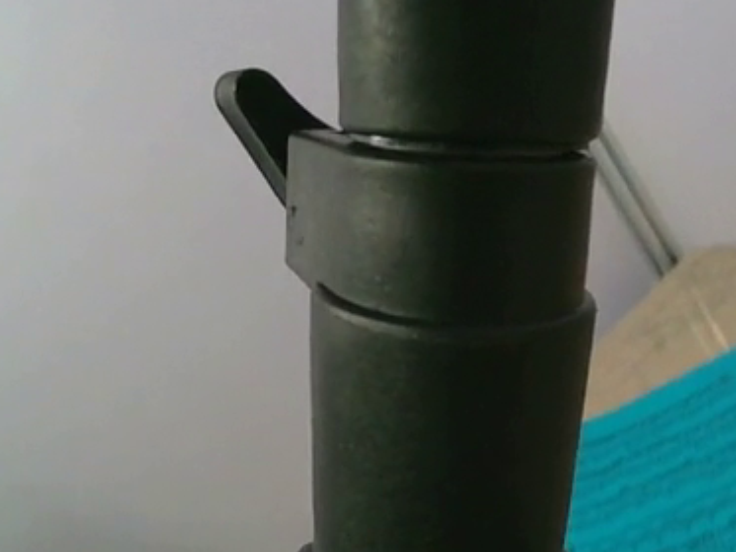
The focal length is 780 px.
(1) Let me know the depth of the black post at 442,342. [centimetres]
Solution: 6.3 centimetres
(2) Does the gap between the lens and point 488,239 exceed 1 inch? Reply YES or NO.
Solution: YES
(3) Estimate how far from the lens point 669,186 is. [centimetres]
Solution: 81.2 centimetres
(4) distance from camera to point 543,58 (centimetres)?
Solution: 6.1 centimetres
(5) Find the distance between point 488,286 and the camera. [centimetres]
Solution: 6.3 centimetres
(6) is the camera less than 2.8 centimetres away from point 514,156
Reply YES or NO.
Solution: NO
